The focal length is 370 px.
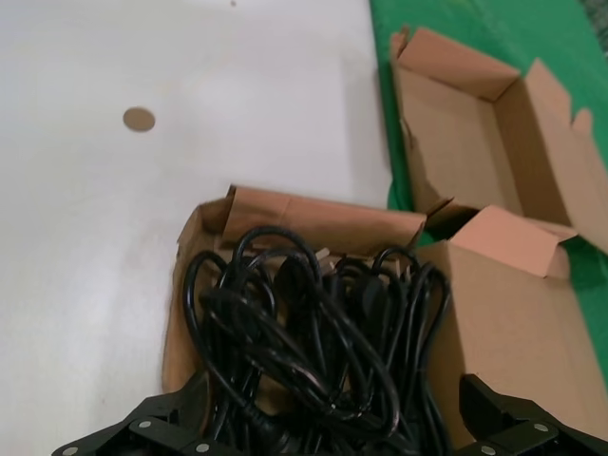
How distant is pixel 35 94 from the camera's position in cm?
29.7

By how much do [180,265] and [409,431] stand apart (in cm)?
18.9

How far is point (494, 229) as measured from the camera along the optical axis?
359 mm

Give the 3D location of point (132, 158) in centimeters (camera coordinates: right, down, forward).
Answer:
(-14.3, -6.0, 30.6)

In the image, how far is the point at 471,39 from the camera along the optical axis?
1.951 ft

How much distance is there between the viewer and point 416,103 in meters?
0.471

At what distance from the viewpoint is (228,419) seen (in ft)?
0.747

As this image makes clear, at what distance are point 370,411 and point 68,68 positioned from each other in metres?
0.361

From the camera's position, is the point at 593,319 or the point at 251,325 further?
the point at 593,319

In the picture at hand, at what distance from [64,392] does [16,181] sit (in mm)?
152

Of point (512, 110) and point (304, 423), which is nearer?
point (304, 423)

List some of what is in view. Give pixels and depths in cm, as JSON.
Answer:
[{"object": "small brown disc", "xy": [138, 120], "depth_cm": 32.3}, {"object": "empty box", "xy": [456, 143], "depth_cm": 47.1}]

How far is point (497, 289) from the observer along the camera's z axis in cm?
36.8

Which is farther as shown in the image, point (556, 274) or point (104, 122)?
point (556, 274)

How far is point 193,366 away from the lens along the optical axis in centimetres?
23.1

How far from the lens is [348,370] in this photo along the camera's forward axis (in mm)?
237

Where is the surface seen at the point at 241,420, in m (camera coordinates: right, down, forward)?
(-0.040, 0.119, 0.231)

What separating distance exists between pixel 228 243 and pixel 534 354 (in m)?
0.316
